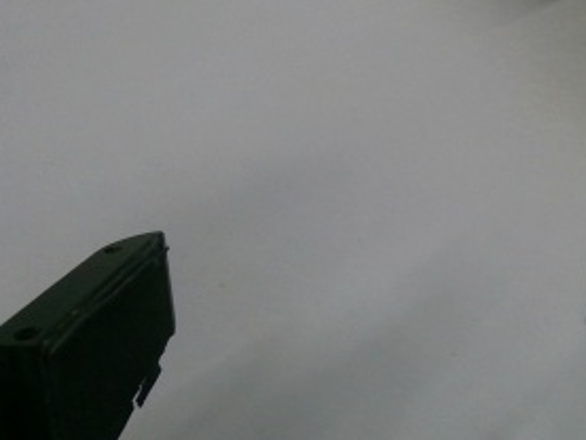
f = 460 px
Point 197,204 appears at a camera distance of 17 cm.
Point 5,24 appears at a camera distance of 24 cm.
Point 398,284 appears at a camera distance of 15 cm.
Point 422,163 appears at a camera distance of 18 cm.
Point 242,432 appears at a camera distance of 12 cm.
Point 182,140 appears at a camera distance of 19 cm.
